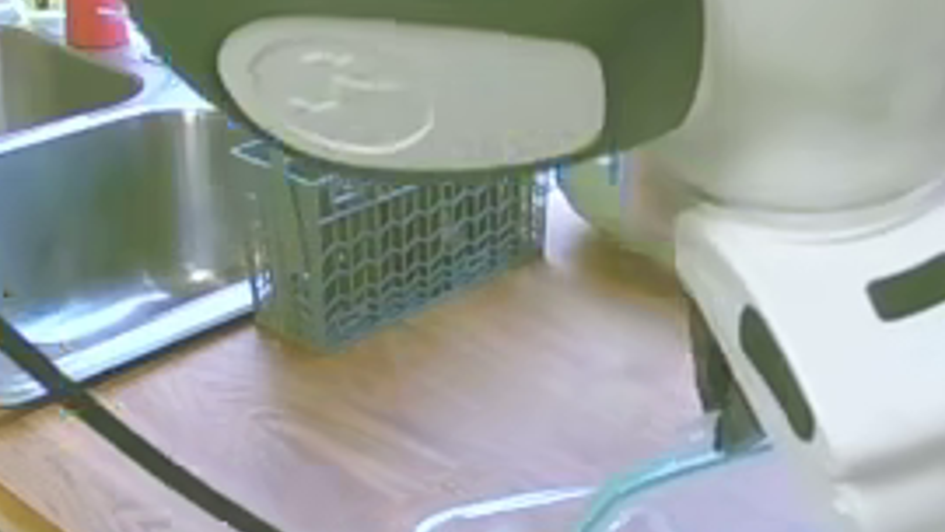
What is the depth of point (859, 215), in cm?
30.0
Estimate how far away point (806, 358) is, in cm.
30.1
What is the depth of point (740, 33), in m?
0.251
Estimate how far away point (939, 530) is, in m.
0.337
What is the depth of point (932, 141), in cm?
28.7
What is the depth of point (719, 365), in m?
0.460
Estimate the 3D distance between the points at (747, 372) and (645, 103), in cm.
15.6
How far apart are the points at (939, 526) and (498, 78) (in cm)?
16.7
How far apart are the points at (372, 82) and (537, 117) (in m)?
0.030
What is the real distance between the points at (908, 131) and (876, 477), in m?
0.083
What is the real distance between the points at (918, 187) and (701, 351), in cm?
17.8
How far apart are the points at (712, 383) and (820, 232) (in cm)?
17.5
